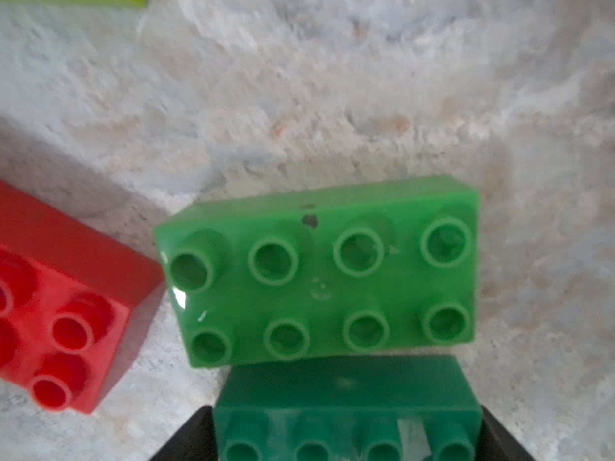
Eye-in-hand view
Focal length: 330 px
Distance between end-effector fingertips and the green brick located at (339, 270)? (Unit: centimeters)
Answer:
5.1
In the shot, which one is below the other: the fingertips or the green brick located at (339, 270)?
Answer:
the fingertips
